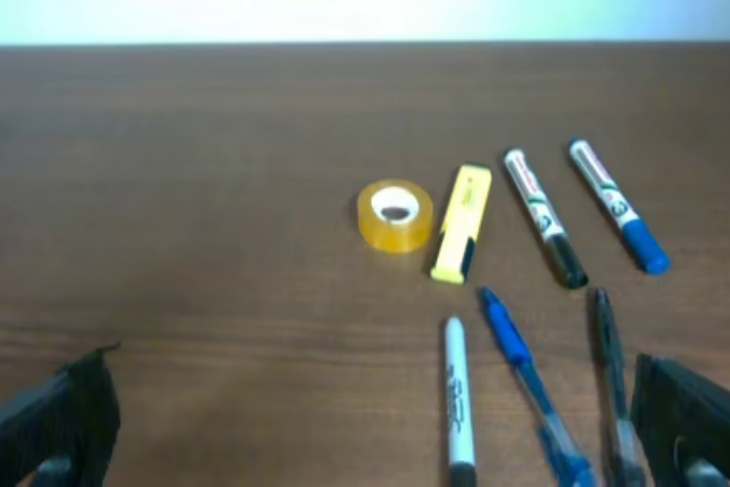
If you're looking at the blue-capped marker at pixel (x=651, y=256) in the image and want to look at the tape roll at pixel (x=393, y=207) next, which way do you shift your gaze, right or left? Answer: Left
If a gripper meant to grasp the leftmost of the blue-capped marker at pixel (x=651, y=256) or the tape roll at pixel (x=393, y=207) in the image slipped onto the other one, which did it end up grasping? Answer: The blue-capped marker
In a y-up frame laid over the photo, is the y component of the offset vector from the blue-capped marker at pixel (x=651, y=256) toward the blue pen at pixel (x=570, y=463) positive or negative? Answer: Negative
